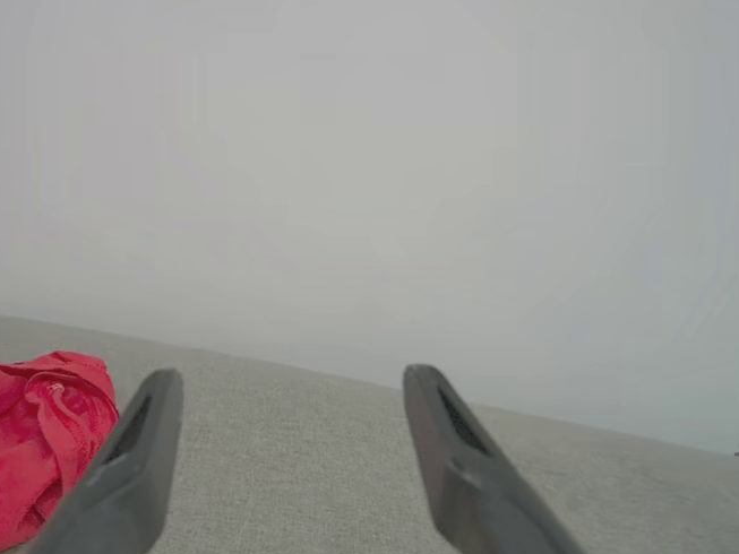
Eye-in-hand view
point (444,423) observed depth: 85 mm
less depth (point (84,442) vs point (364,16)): point (84,442)
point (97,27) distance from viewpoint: 487 mm
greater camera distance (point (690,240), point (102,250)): point (690,240)
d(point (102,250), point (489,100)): 421 mm
